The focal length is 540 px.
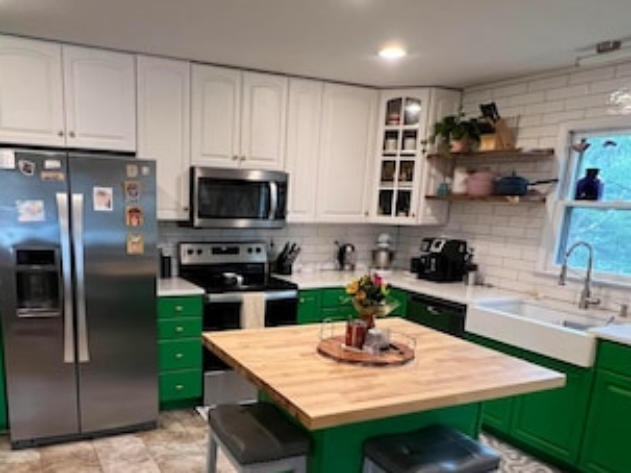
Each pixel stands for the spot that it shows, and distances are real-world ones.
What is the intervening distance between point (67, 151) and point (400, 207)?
256 centimetres

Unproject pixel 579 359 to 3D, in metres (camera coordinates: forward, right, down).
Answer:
(3.01, 1.38, 0.69)

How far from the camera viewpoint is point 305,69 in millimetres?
4063

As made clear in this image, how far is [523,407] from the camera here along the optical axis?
3315 mm

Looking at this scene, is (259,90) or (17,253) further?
(259,90)

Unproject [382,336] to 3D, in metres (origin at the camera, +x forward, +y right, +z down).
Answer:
(2.30, 0.27, 0.44)

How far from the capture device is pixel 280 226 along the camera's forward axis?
413 cm

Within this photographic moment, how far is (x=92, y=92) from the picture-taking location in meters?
3.42

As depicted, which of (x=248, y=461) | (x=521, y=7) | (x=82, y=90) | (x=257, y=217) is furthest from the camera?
(x=257, y=217)

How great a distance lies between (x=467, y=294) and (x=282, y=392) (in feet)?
8.01

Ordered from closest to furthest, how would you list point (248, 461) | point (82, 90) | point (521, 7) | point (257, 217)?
1. point (248, 461)
2. point (521, 7)
3. point (82, 90)
4. point (257, 217)

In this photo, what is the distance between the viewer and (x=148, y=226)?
3248 mm

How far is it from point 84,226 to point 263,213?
136cm

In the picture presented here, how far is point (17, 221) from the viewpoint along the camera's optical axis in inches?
113

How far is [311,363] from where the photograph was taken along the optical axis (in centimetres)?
212

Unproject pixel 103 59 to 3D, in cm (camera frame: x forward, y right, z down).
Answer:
(345, -134, -106)

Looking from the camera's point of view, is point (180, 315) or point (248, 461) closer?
point (248, 461)

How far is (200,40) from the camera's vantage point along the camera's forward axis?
3.35 m

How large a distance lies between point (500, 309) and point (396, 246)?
1.46 metres

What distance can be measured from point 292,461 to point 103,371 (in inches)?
67.5

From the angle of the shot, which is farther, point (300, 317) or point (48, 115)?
point (300, 317)

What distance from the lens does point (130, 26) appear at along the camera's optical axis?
3.07m

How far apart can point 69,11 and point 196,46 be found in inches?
32.6
